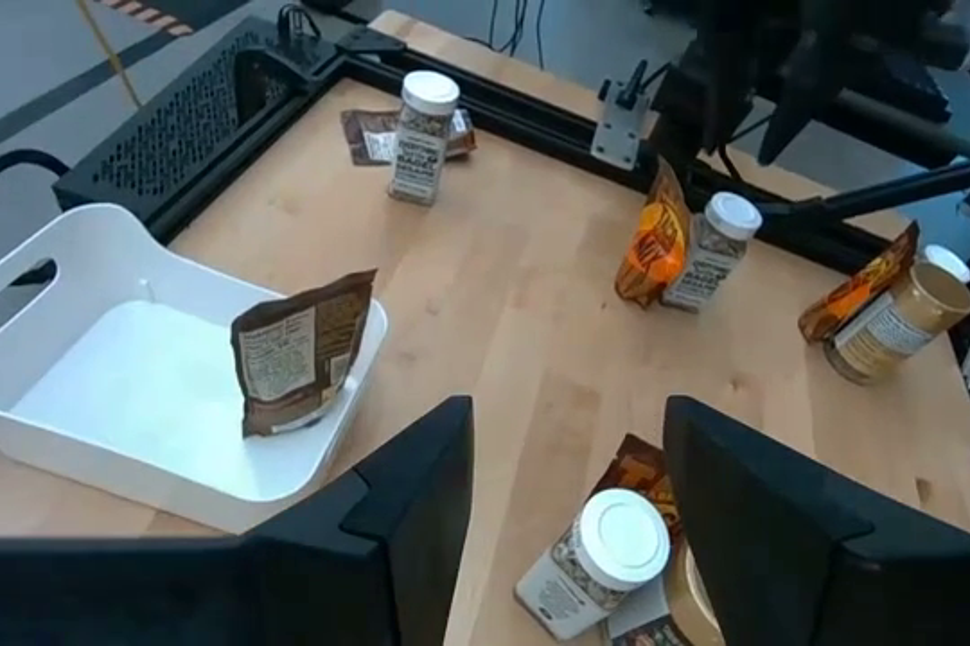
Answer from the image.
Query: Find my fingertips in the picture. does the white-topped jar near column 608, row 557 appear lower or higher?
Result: In the picture, the white-topped jar near column 608, row 557 appears lower than the fingertips.
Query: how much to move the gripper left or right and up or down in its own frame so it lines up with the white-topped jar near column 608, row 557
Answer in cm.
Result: You'd move 3 centimeters right and 13 centimeters down.
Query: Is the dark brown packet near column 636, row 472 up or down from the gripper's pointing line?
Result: Move the gripper down.
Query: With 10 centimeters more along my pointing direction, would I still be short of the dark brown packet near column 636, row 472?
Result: Yes.
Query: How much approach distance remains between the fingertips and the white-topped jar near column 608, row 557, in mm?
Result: 113 millimeters in the pointing direction.
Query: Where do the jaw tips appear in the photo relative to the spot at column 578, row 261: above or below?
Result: The jaw tips appear below the spot at column 578, row 261 in the photo.
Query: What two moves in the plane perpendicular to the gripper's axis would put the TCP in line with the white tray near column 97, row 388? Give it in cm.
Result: It's 26 centimeters left and 10 centimeters down in the gripper's frame.
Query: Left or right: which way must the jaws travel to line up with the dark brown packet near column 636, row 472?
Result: Pretty sure it's right.
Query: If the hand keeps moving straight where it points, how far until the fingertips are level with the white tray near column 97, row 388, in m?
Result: 0.22 meters.
